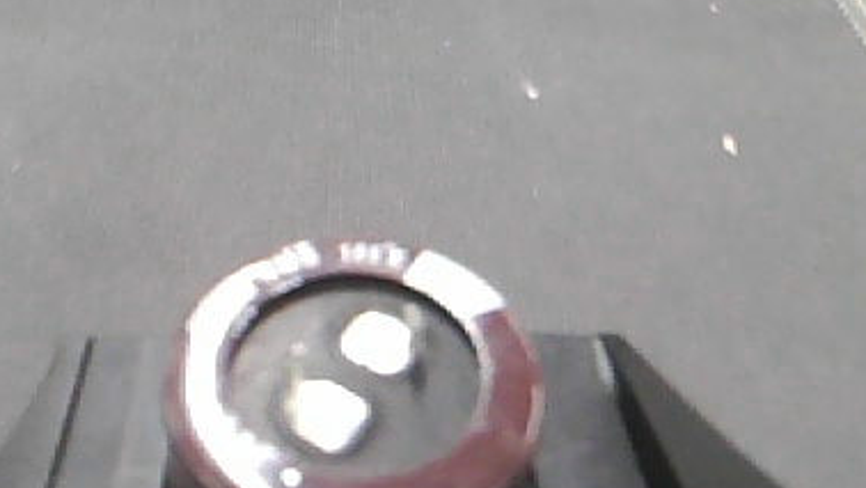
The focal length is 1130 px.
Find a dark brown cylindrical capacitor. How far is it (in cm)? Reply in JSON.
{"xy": [353, 397], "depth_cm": 9.2}
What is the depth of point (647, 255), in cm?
49.5
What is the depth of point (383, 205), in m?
0.51
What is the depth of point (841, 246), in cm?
51.1
